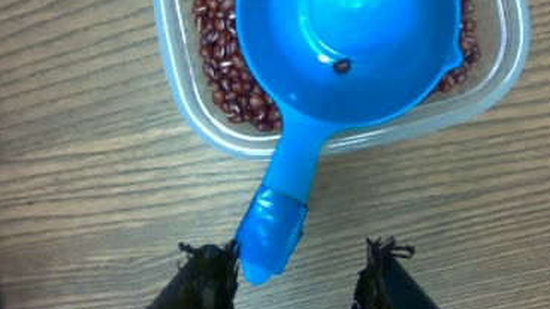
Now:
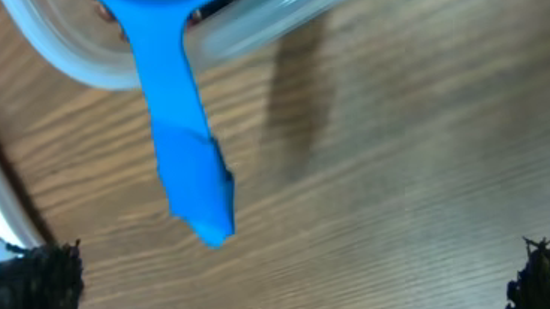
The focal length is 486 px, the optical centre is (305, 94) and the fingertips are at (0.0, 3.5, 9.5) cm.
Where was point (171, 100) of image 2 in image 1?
[292, 173]
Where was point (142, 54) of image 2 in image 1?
[287, 142]
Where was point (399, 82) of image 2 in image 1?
[372, 191]
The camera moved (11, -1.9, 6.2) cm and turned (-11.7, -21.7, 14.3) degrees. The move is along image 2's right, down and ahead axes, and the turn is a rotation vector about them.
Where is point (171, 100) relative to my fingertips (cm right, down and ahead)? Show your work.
Match in image 1: (292, 173)
Lens distortion: small
Corrected for the turn = (292, 173) rotated by (11.7, 21.7, -14.3) degrees = (490, 52)
Parallax in x = 490 − 171 = 319 px
Pixels from centre = 490 − 305 = 185 px
Depth = (focal length × move right − pixels from centre × move ahead) ÷ parallax = (486 × 11 − 185 × 6.2) ÷ 319 = (5346 − 1147) ÷ 319 = 4199 ÷ 319 = 13.2 cm
Right of the camera = (x − centre x) × depth ÷ focal length = (171 − 305) × 13.2 ÷ 486 = -3.6 cm
Down from the camera = (y − centre y) × depth ÷ focal length = (100 − 94) × 13.2 ÷ 486 = 0.2 cm
From the fingertips = (right, down, depth) − fingertips = (-3.6, 0.2, 13.2) − (0.0, 3.5, 9.5) = (-3.6, -3.3, 3.7) cm
Between the fingers? no
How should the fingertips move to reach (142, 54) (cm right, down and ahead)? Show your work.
Match in image 1: (287, 142)
Lens distortion: small
Corrected for the turn = (287, 142) rotated by (11.7, 21.7, -14.3) degrees = (477, 21)
Parallax in x = 477 − 142 = 335 px
Pixels from centre = 477 − 305 = 172 px
Depth = (focal length × move right − pixels from centre × move ahead) ÷ parallax = (486 × 11 − 172 × 6.2) ÷ 335 = (5346 − 1066.4) ÷ 335 = 4279.6 ÷ 335 = 12.8 cm
Right of the camera = (x − centre x) × depth ÷ focal length = (142 − 305) × 12.8 ÷ 486 = -4.3 cm
Down from the camera = (y − centre y) × depth ÷ focal length = (54 − 94) × 12.8 ÷ 486 = -1.1 cm
From the fingertips = (right, down, depth) − fingertips = (-4.3, -1.1, 12.8) − (0.0, 3.5, 9.5) = (-4.3, -4.6, 3.3) cm
Between the fingers? no
